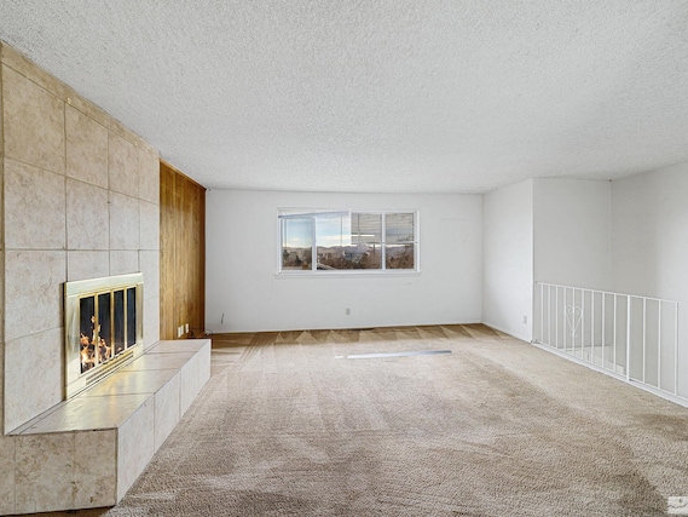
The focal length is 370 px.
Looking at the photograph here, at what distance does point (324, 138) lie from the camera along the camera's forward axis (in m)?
3.44

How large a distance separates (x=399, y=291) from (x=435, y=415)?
3.68 m

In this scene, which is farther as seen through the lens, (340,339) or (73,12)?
(340,339)

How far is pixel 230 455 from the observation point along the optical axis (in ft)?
7.97

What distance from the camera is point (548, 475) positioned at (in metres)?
2.14

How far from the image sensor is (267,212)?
6.29 metres

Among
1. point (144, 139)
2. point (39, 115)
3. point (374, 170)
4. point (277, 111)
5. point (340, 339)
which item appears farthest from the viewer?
point (340, 339)

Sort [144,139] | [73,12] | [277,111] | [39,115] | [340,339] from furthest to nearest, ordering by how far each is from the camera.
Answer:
[340,339] → [144,139] → [277,111] → [39,115] → [73,12]

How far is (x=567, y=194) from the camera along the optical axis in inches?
209

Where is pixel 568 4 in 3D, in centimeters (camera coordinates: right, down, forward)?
(97, -109, 155)

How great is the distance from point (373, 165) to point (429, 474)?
3349 mm

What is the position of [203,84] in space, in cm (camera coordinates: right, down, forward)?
(-89, -111, 235)

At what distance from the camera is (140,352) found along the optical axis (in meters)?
3.43

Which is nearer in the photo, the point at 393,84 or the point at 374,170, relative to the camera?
the point at 393,84

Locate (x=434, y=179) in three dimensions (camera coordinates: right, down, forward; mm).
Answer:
(1336, -1154, 5339)

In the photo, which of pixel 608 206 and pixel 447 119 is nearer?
pixel 447 119

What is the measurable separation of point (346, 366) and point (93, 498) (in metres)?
2.73

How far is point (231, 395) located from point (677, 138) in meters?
4.88

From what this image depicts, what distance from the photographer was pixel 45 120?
2.23 m

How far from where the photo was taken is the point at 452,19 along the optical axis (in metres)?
1.66

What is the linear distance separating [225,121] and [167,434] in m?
2.42

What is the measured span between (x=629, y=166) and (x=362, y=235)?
13.0 feet

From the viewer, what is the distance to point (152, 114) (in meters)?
2.90
